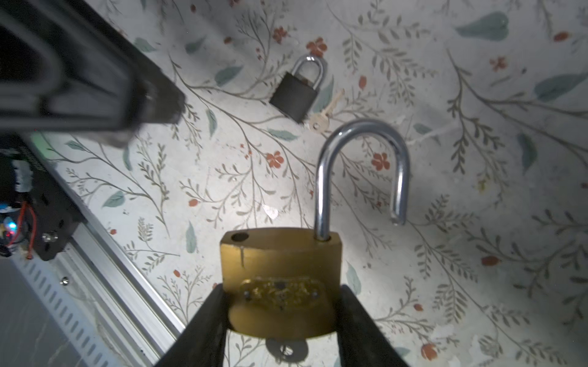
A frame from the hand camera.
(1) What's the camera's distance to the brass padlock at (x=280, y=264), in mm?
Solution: 74 mm
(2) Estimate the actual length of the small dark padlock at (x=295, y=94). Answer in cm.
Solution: 5.6 cm
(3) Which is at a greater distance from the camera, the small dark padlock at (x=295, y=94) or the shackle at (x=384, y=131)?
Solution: the small dark padlock
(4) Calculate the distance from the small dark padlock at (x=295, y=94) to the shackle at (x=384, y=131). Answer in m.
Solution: 0.109 m
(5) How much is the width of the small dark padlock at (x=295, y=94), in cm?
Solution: 3.1 cm
